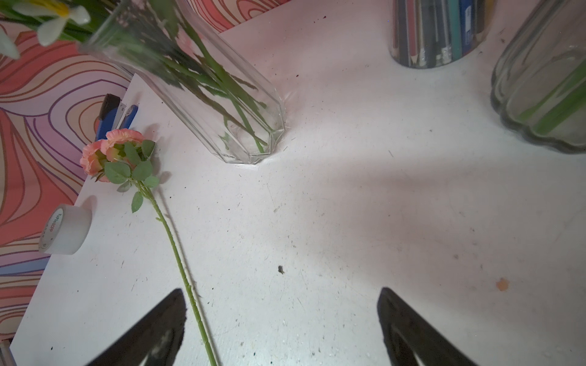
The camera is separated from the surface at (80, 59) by 577 millimetres.
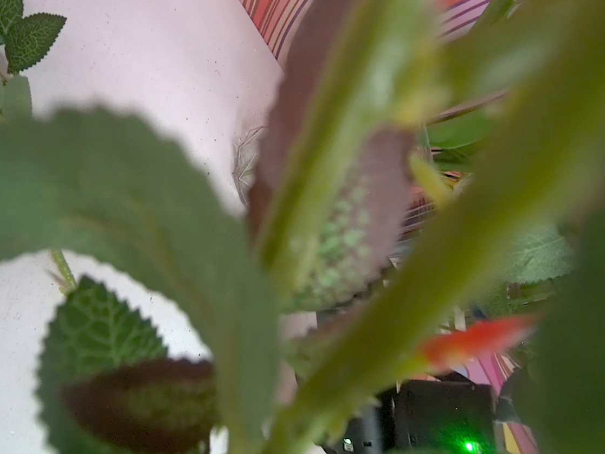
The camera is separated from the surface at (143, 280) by 81 millimetres.
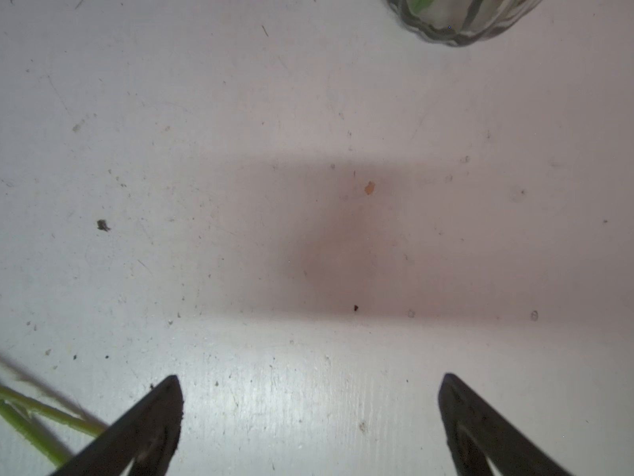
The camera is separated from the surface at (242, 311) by 164 millimetres.
